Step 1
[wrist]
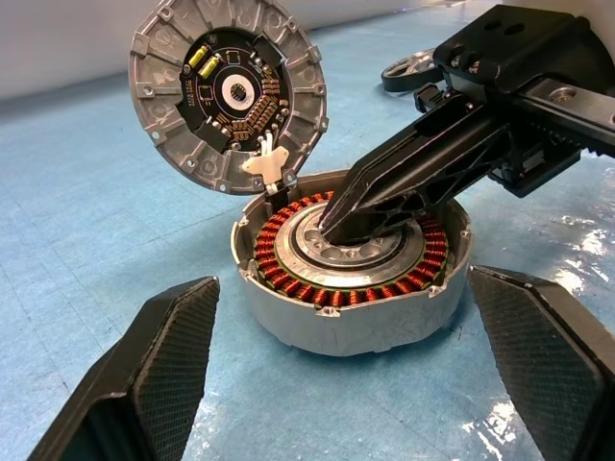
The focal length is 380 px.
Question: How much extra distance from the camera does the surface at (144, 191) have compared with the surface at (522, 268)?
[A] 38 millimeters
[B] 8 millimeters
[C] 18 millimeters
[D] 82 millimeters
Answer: [D] 82 millimeters

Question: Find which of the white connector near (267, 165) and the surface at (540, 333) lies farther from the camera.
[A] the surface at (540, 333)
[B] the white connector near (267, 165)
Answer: [B] the white connector near (267, 165)

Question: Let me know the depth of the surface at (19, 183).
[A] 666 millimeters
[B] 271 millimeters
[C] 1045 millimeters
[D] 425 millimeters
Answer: [B] 271 millimeters

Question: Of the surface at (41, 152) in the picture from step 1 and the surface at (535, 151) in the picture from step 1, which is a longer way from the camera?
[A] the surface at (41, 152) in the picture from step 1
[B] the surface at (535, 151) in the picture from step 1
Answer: [A] the surface at (41, 152) in the picture from step 1

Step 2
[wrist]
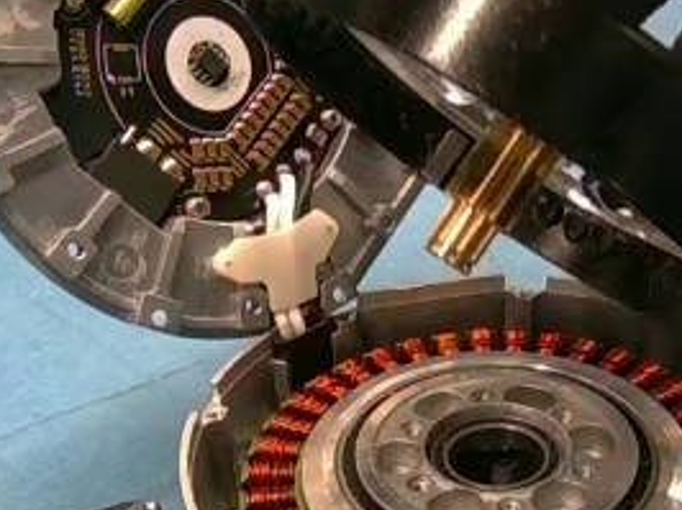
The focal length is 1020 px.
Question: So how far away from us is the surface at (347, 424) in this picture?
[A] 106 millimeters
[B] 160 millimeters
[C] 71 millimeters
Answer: [B] 160 millimeters

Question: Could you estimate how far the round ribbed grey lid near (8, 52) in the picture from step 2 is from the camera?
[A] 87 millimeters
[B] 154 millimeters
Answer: [B] 154 millimeters

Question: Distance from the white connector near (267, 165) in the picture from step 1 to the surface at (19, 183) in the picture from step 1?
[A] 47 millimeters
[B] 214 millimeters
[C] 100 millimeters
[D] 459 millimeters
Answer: [B] 214 millimeters

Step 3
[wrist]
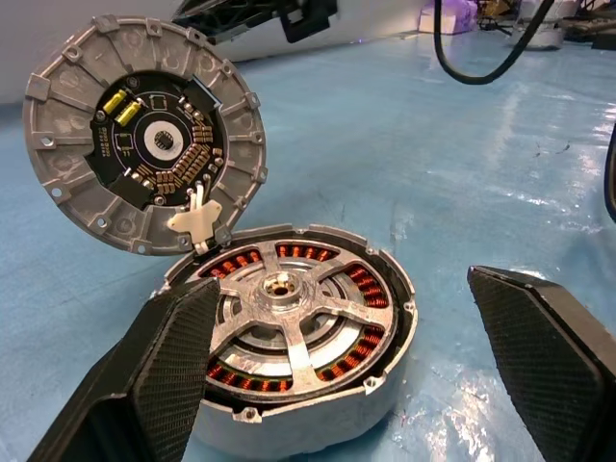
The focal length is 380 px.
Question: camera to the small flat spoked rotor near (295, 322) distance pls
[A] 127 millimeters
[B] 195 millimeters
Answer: [A] 127 millimeters

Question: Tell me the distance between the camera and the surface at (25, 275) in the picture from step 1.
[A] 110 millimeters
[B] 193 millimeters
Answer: [B] 193 millimeters

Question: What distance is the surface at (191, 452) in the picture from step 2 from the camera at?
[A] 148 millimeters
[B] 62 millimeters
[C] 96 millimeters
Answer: [A] 148 millimeters

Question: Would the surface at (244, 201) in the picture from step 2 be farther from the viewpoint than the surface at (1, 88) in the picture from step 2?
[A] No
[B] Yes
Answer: [B] Yes

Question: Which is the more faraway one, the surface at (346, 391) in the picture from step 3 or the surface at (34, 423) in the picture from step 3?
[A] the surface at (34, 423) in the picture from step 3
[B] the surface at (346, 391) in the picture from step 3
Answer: [A] the surface at (34, 423) in the picture from step 3

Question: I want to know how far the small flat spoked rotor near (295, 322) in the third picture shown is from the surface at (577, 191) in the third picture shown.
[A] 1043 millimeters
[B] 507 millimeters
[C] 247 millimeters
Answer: [C] 247 millimeters

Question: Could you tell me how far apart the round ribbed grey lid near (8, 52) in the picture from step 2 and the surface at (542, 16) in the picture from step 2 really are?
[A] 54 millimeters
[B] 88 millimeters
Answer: [B] 88 millimeters

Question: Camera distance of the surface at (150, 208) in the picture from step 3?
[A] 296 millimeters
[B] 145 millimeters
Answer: [B] 145 millimeters

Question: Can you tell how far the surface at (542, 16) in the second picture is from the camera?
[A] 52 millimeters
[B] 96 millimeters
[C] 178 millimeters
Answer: [B] 96 millimeters

